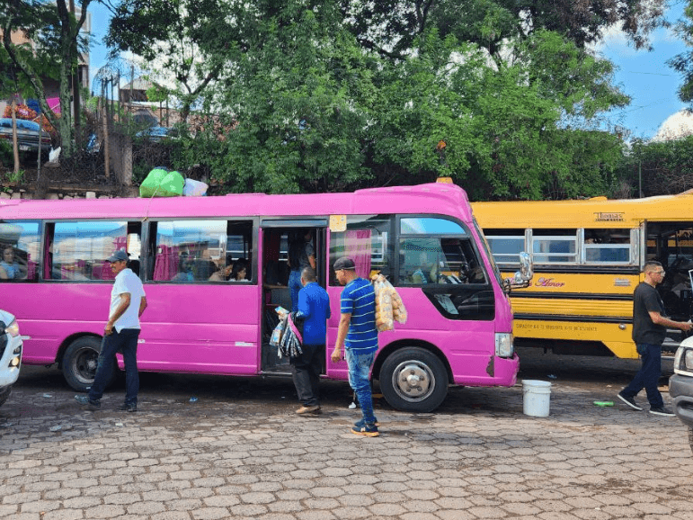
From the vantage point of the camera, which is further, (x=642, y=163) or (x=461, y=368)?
(x=642, y=163)

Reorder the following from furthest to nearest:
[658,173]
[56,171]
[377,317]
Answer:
1. [658,173]
2. [56,171]
3. [377,317]

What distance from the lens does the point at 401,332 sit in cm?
843

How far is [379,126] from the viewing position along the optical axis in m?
17.8

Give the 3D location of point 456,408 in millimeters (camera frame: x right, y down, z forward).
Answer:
(1385, 1882, 8678)

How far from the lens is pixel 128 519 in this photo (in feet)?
14.9

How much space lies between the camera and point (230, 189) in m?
18.5

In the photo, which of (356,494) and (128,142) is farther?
(128,142)

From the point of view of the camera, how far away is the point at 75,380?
9.52m

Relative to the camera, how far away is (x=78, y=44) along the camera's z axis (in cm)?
2079

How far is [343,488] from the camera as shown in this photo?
17.3 feet

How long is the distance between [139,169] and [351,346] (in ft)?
46.5

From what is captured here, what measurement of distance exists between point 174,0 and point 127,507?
18.4 m

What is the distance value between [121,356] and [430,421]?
14.8 ft

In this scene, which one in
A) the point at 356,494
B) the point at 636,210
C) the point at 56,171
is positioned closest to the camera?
the point at 356,494

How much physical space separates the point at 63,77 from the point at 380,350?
16.3 metres

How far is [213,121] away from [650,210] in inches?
448

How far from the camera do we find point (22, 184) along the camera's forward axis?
660 inches

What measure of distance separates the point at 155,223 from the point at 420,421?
455cm

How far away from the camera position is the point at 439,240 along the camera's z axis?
856 centimetres

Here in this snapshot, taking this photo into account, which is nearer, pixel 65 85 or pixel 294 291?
pixel 294 291

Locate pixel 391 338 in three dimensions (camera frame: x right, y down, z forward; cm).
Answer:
(55, 97, 846)

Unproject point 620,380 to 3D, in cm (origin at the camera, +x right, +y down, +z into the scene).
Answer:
(464, 203, 1172)
